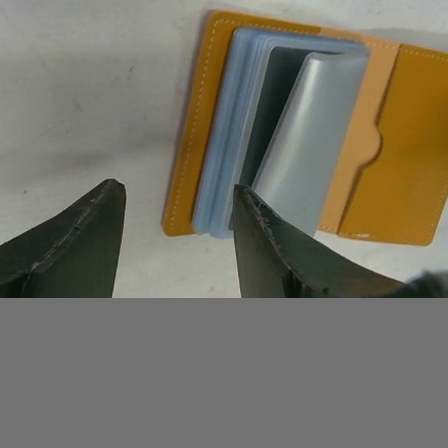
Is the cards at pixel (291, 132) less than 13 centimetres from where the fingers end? yes
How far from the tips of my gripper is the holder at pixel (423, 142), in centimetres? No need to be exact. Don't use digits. fifteen centimetres
